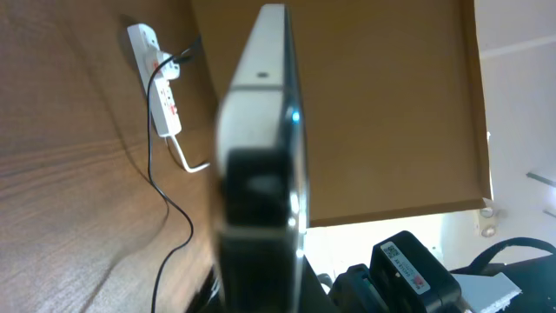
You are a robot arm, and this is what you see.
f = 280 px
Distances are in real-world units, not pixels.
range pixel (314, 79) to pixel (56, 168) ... 690 millimeters
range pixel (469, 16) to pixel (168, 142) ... 842 millimeters
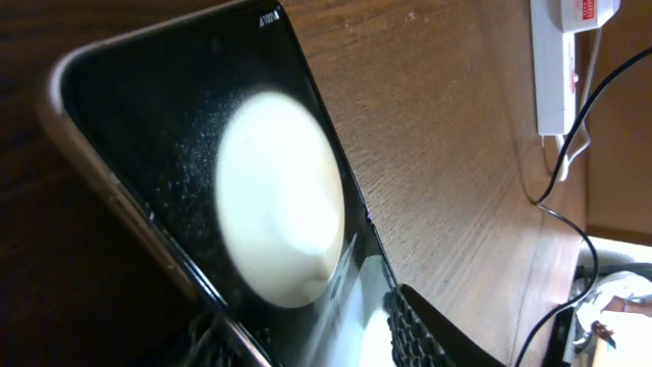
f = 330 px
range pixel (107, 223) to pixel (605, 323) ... 2428 millimeters
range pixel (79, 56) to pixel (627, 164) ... 889 millimeters
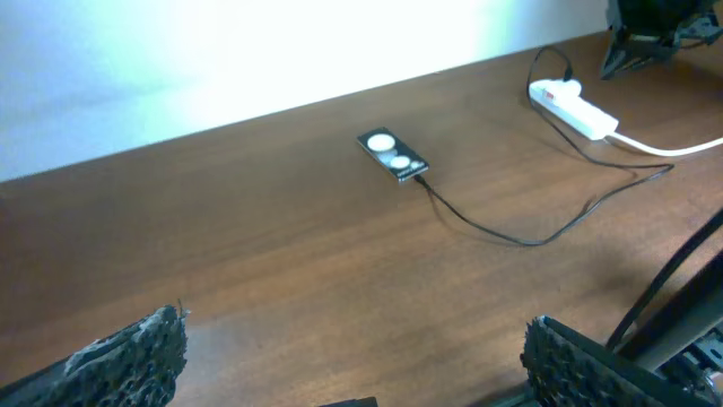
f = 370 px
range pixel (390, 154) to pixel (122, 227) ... 508 millimeters
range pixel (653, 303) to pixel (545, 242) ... 149 millimeters
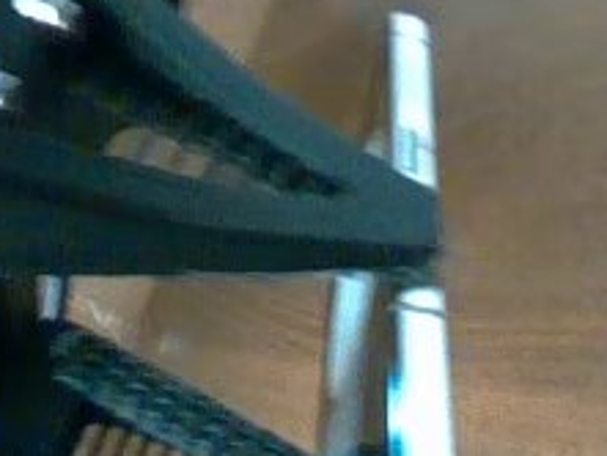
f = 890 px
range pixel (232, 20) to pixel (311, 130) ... 803 millimeters
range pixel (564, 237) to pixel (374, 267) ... 288 millimeters
